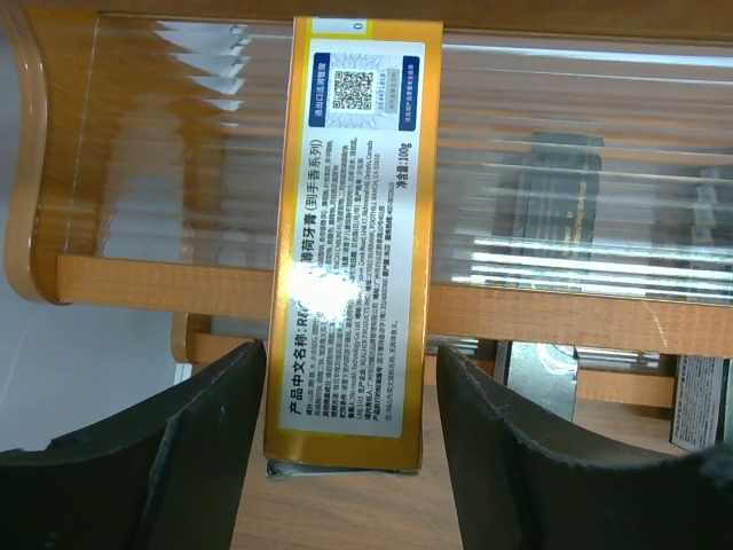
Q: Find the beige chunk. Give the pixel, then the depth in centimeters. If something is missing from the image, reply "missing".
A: missing
Q: Would you say pixel (381, 329) is behind the orange-brown wooden shelf at (172, 287), depth-wise, from the camera's view? Reply YES or NO. If something is missing from the image, reply "missing".
A: NO
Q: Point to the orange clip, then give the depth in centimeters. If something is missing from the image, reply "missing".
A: missing
Q: Along the viewing direction, how far away is the gold-edged toothpaste carton? If something is missing from the image, reply "missing".
A: approx. 13.1 centimeters
